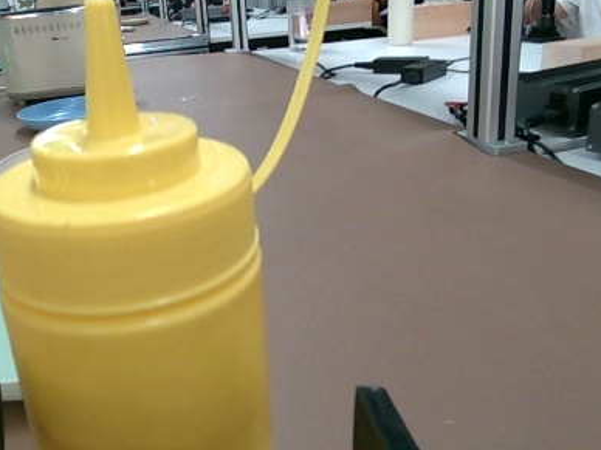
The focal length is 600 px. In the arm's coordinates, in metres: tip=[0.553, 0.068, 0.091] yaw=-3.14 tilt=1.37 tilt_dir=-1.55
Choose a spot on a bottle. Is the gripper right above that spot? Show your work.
Bottle: at (124, 232)
Where the gripper would land: (184, 399)
Error right in the picture ≈ -0.002 m
Error up in the picture ≈ -0.031 m, after correcting for the viewing angle (in raw pixels, the point is above the landing spot)
Picture right, in the arm's axes = (cos(yaw), sin(yaw)) = (cos(-3.14), sin(-3.14)) = (-1.000, -0.002)
Picture up, in the arm's axes = (-sin(yaw), cos(yaw)) = (0.002, -1.000)
Move = error right × picture right + error up × picture up = -0.002 × (-1.000, -0.002) + (-0.031) × (0.002, -1.000) = (0.002, 0.031) m
Goal = tip + move = (0.553, 0.068) + (0.002, 0.031) = (0.555, 0.099) m
Length of the move = √(0.002² + 0.031²) = 0.031 m
Lined up (within 0.02 m)? 0.031 ≥ 0.02, so no
